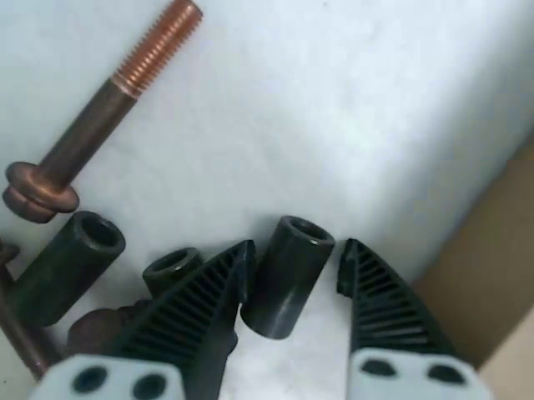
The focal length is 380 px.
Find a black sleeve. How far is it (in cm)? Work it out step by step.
Location: (287, 274)
Edge pixels: (257, 332), (312, 222)
Size in the image = √((312 - 257)² + (332 - 222)²) = 123 px
True size ≈ 3.8 cm
Distance from the camera = focal length × true size / size in the image = 380 × 3.8 / 123 = 11.7 cm
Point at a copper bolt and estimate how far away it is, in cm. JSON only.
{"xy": [99, 112], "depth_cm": 10.1}
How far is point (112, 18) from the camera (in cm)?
10.2
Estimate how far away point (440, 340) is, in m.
0.08
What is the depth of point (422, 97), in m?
0.11
